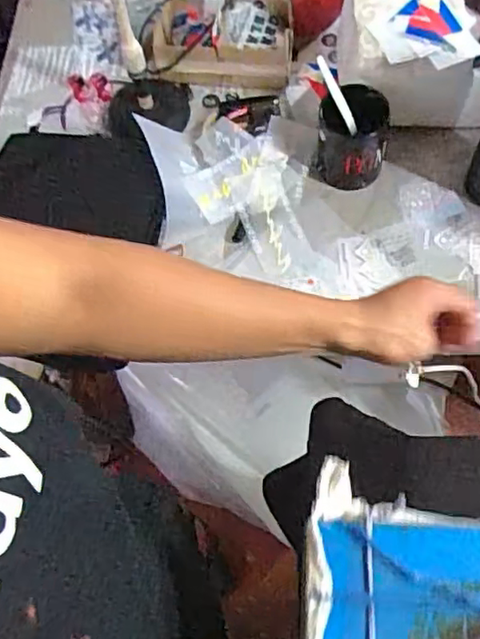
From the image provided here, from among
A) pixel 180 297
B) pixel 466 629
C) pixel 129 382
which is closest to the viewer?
pixel 466 629

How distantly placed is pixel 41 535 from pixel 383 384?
0.52m

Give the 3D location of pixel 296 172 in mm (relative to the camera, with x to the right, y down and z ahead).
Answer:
(72, -187, 794)

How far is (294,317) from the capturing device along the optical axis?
49.5 centimetres

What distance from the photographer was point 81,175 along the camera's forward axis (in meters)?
0.84

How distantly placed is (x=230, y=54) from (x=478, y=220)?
39.0cm

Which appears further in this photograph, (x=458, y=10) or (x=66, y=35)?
(x=66, y=35)

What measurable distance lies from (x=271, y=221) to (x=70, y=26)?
485 mm

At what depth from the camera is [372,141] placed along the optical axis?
721 millimetres

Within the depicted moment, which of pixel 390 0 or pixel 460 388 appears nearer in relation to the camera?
pixel 390 0

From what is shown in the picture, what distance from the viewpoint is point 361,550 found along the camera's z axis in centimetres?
36.0

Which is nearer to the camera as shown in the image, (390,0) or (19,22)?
(390,0)

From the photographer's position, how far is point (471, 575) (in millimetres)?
347

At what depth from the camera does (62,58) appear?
0.93 metres

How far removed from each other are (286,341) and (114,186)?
1.447ft

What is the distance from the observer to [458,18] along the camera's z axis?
74.7 cm

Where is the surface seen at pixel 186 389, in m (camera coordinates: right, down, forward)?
(-0.081, 0.108, 0.954)

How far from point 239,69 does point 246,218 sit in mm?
230

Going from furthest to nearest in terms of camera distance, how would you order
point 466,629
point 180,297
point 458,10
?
1. point 458,10
2. point 180,297
3. point 466,629

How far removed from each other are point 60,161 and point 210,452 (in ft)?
1.49

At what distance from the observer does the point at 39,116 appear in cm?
87.5

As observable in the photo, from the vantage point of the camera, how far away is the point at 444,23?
29.03 inches

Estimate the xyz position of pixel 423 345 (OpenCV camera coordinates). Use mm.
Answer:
(153, 22, 513)
